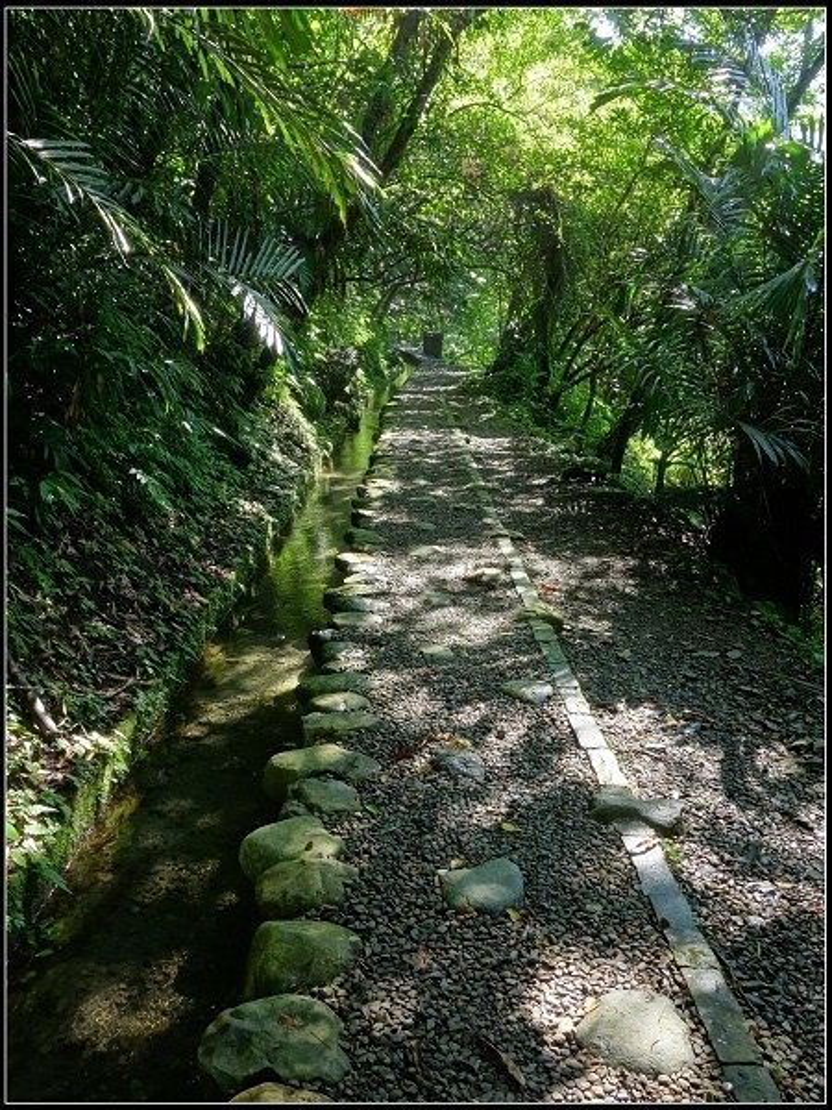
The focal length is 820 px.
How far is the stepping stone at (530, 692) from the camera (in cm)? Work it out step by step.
Edge pixels: (502, 691), (553, 693)
True size ~ 22.3 cm
Apparent size = sqrt((553 - 502)**2 + (693 - 691)**2) = 51 px
Distance = focal length * true size / apparent size = 820 * 22.3 / 51 = 358.5 cm
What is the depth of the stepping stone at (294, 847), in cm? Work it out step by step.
Edge pixels: (240, 867), (339, 838)
True size ~ 31.8 cm
Apparent size = sqrt((339 - 240)**2 + (867 - 838)**2) = 103 px
Distance = focal length * true size / apparent size = 820 * 31.8 / 103 = 253.2 cm
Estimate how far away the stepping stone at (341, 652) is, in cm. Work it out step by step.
Edge pixels: (315, 654), (359, 646)
True size ~ 22.2 cm
Apparent size = sqrt((359 - 315)**2 + (654 - 646)**2) = 45 px
Distance = focal length * true size / apparent size = 820 * 22.2 / 45 = 404.5 cm
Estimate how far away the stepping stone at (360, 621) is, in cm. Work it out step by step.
Edge pixels: (331, 619), (383, 622)
True size ~ 27.9 cm
Apparent size = sqrt((383 - 331)**2 + (622 - 619)**2) = 52 px
Distance = focal length * true size / apparent size = 820 * 27.9 / 52 = 440.0 cm
